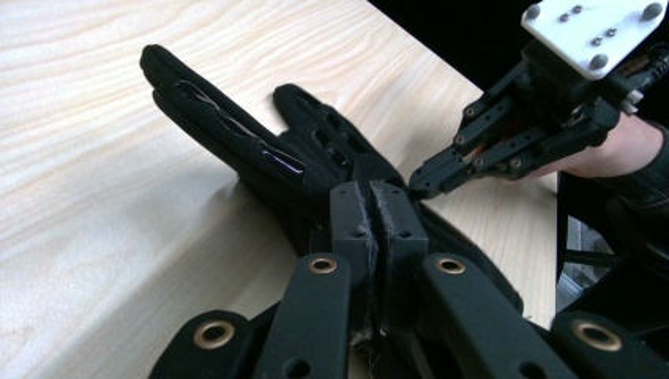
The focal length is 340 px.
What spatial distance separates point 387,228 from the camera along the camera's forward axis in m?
0.081

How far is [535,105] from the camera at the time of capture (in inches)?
8.72

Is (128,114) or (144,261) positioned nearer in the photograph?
(144,261)

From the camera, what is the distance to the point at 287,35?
0.313m

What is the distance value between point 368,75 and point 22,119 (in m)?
0.265

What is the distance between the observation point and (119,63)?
209 millimetres

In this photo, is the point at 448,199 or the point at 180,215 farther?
the point at 448,199

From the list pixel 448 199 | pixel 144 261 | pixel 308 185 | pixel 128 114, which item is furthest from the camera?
pixel 448 199

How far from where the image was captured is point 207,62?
245 millimetres

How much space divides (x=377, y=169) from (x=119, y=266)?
0.149 metres

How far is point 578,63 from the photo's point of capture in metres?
0.174

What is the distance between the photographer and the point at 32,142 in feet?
0.524

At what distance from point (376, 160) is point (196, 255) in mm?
126

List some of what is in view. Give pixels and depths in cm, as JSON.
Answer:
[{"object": "glove", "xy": [237, 146], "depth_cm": 12.7}]

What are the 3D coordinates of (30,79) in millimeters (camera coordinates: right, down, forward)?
(-158, -57, 177)

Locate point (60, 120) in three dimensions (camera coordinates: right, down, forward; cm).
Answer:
(-13.8, -3.5, 17.2)

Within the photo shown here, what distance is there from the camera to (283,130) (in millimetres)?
239

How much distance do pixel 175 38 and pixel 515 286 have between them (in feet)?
1.009
